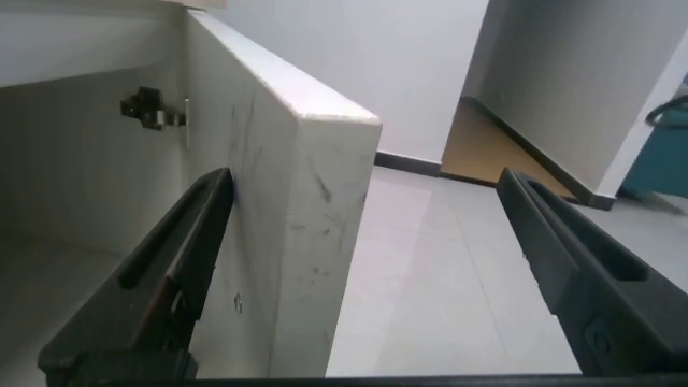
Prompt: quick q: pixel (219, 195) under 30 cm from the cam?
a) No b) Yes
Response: b

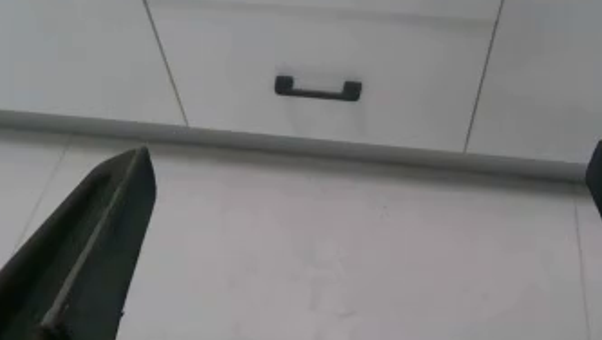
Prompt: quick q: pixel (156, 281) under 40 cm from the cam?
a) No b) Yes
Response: a

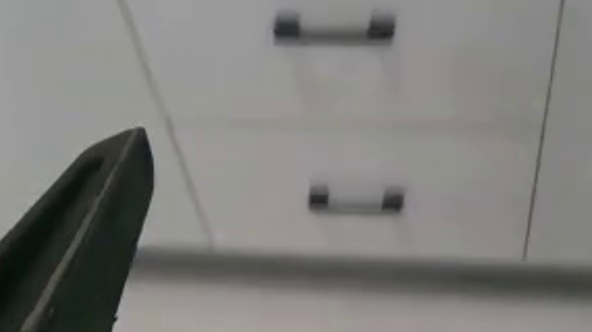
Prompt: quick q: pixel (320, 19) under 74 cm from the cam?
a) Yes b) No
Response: a

